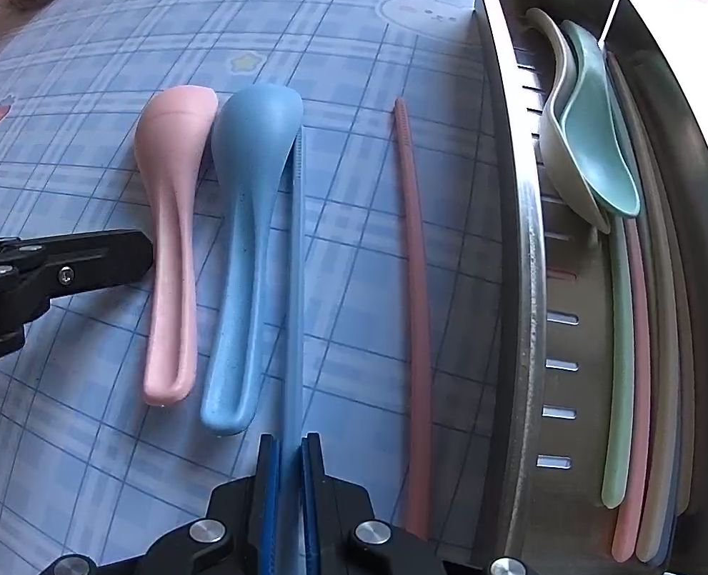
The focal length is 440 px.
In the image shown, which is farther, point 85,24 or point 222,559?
point 85,24

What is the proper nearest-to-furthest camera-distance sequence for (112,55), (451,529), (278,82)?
(451,529) < (278,82) < (112,55)

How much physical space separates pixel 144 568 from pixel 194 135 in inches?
5.80

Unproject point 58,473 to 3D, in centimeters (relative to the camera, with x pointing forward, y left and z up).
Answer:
(12.0, 10.4, -6.6)

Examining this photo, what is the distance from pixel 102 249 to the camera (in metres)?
0.122

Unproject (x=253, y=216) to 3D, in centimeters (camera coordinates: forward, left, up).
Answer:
(14.7, 3.4, 2.5)

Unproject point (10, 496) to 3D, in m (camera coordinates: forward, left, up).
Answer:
(0.115, 0.130, -0.079)

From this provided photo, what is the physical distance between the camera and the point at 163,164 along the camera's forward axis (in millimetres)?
150

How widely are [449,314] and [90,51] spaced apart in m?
0.260

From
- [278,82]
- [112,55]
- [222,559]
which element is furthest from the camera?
[112,55]

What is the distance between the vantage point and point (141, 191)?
0.164m

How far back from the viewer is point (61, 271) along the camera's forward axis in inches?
3.95

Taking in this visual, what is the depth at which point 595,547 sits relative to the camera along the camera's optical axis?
0.358 ft

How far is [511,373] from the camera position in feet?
0.374

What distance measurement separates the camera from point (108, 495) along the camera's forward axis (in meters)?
0.118

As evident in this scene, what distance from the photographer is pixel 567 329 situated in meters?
0.138

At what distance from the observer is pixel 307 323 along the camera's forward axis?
5.55 inches

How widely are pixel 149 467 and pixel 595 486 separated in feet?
0.484

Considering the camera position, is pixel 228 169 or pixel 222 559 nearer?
pixel 222 559

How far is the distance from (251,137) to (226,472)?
11.4 cm

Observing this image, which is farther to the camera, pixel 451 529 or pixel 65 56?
pixel 65 56

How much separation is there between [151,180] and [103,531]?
131 mm

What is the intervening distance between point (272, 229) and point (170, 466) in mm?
89
